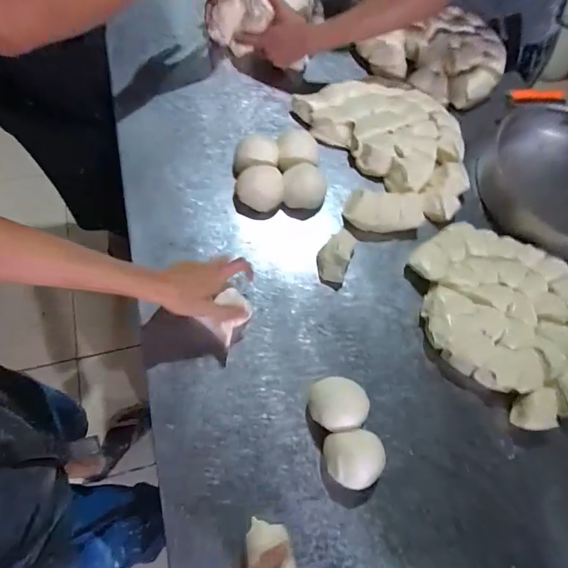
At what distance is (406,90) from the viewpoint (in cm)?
75.2

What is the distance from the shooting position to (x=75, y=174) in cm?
80.1

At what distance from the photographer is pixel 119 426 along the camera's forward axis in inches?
47.19

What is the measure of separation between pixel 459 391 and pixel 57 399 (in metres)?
0.669

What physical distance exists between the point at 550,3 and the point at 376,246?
686 millimetres

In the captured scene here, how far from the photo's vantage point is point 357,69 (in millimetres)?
782

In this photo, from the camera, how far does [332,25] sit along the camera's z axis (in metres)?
0.697

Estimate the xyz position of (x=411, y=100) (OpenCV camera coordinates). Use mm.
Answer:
(245, -353, 730)

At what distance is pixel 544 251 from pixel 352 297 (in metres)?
0.349

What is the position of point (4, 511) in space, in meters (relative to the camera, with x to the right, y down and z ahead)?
(-0.286, 0.233, 0.388)

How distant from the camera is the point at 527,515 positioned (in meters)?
0.522

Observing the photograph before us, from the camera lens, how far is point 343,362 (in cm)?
58.1

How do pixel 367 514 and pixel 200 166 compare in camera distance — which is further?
pixel 200 166

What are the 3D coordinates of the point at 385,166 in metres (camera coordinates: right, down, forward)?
(0.183, -0.212, 0.681)

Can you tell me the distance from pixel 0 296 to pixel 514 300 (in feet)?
5.060

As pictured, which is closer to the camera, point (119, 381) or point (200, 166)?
point (200, 166)

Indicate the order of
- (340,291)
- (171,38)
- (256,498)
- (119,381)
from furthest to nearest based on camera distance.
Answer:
(119,381) → (171,38) → (340,291) → (256,498)

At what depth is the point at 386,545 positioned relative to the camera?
497mm

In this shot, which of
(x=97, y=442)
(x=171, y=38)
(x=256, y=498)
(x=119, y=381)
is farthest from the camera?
(x=119, y=381)

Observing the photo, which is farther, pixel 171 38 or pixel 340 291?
pixel 171 38

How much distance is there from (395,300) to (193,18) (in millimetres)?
635

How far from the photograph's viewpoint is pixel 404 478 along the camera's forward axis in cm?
53.5

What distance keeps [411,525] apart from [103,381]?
1079mm
